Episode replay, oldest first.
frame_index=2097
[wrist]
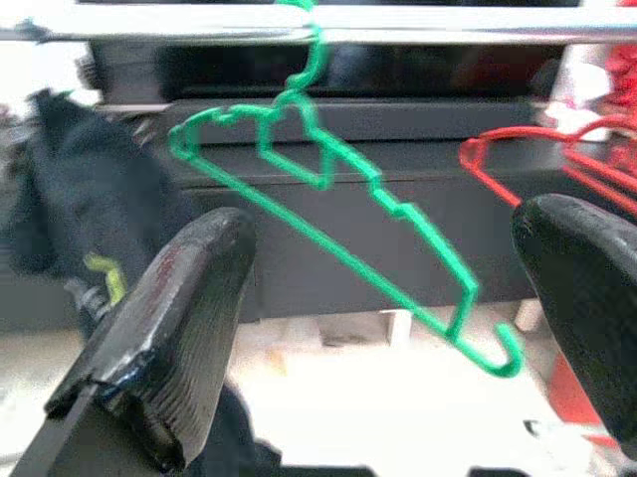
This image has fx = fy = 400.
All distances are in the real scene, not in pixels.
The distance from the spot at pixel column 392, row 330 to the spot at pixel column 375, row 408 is 23 cm.
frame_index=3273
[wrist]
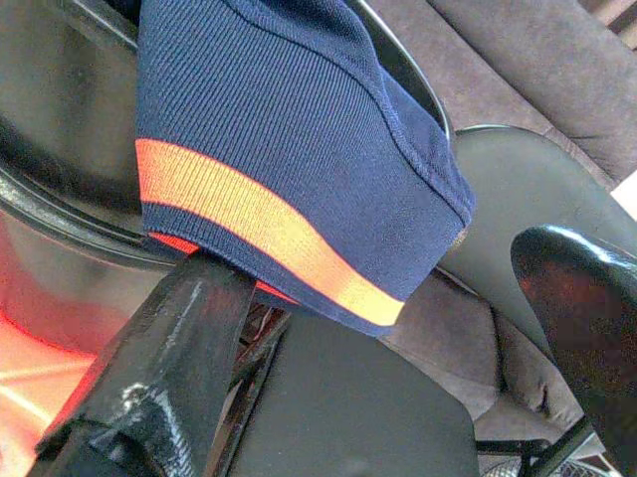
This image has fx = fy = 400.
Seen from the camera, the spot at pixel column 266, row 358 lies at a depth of 48 cm.
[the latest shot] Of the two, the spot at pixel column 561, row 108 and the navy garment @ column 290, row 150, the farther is the spot at pixel column 561, row 108.
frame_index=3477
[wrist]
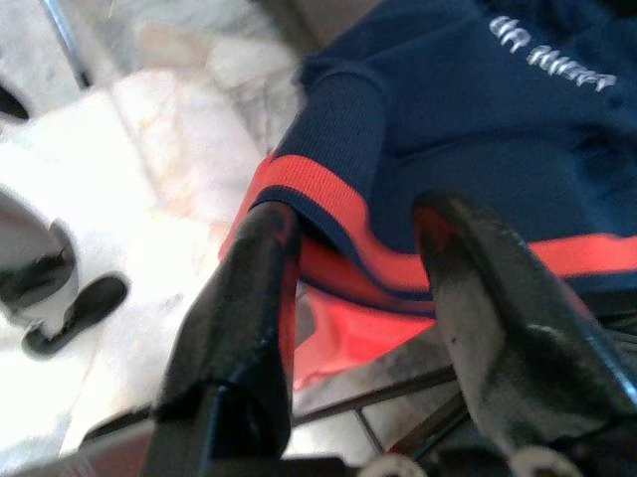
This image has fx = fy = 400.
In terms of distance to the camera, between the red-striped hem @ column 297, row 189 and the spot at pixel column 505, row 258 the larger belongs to the red-striped hem @ column 297, row 189.
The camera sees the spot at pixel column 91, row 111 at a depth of 78 cm.
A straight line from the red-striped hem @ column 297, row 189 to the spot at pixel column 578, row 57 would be 19 cm long.
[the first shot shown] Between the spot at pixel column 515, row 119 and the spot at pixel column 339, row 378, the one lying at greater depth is the spot at pixel column 339, row 378.
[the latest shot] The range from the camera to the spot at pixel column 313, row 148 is 11 cm.
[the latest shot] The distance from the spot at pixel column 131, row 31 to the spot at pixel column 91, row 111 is 21 cm.
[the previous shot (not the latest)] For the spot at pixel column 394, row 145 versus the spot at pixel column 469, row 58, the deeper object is the spot at pixel column 469, row 58.
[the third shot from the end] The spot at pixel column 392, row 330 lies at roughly 110 cm from the camera.
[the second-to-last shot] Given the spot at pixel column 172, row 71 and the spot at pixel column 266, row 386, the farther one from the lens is the spot at pixel column 266, row 386.
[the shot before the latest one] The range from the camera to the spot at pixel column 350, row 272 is 13 cm.
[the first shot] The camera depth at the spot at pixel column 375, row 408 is 94 cm.
